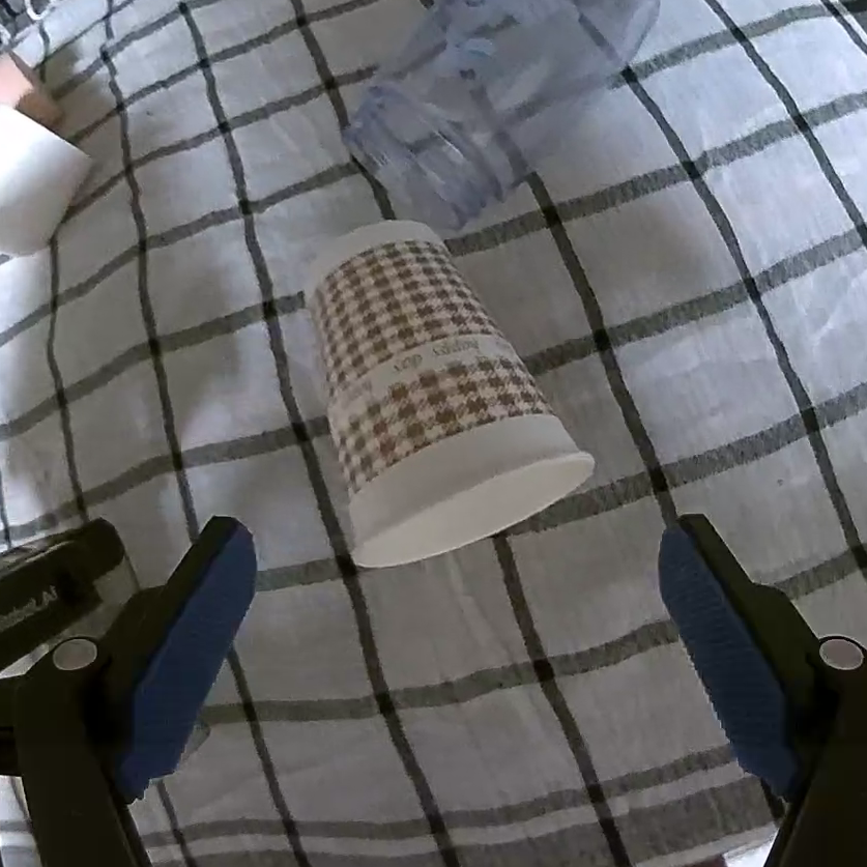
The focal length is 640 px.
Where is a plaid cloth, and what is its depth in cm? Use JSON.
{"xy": [806, 299], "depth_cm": 20.8}
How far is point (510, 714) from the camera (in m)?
0.194
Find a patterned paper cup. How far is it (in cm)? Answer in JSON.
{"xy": [449, 439], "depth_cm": 15.7}
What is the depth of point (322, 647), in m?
0.213
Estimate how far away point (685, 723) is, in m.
0.182
